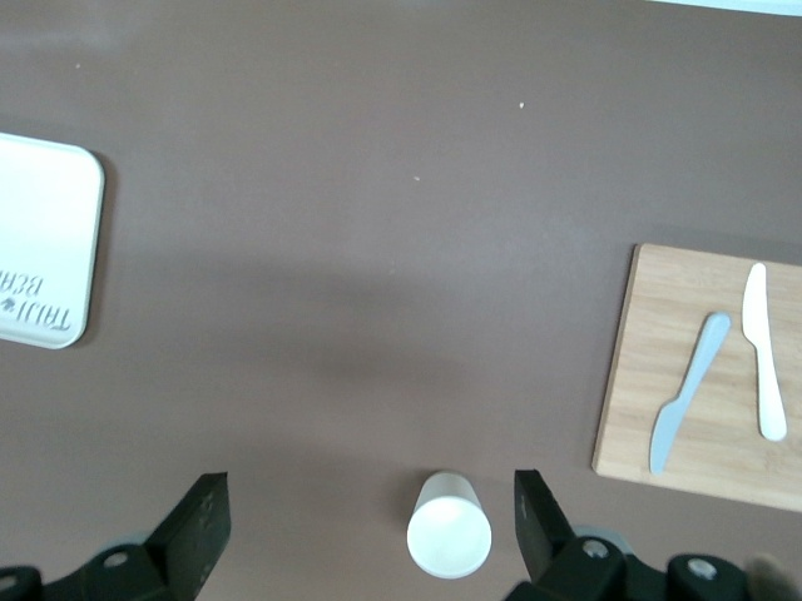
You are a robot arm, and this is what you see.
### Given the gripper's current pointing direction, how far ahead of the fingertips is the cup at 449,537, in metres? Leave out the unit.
0.265

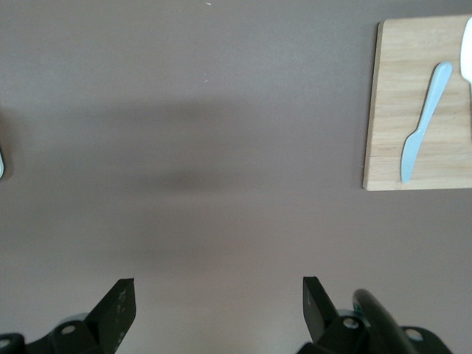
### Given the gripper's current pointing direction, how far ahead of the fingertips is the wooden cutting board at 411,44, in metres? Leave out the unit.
0.237

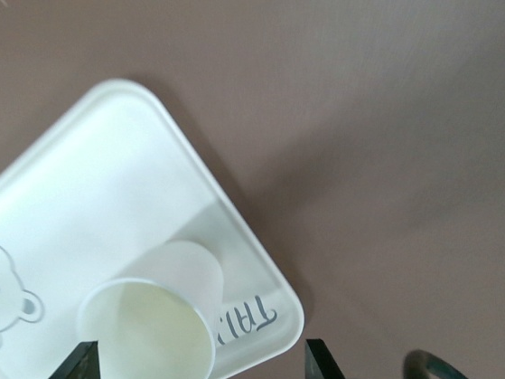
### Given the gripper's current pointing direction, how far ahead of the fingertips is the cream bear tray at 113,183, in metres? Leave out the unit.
0.092

